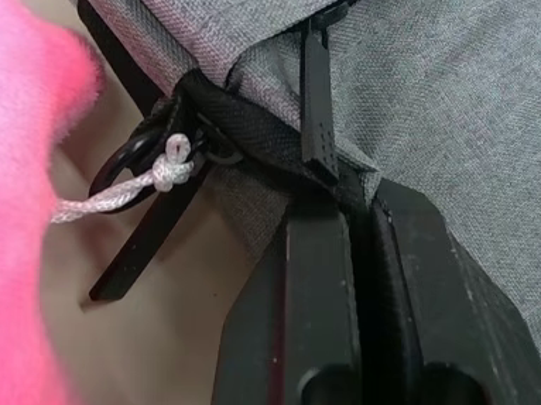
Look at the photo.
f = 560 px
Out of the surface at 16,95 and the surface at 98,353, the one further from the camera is the surface at 98,353.
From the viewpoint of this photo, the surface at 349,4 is 104 millimeters away.
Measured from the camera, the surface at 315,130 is 81 millimeters away.
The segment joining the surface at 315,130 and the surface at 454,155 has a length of 37 millimeters.
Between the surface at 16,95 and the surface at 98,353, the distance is 57 millimeters.
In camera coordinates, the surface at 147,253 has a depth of 118 millimeters.
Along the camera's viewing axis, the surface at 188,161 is 98 millimeters out.
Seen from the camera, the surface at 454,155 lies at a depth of 104 millimeters.
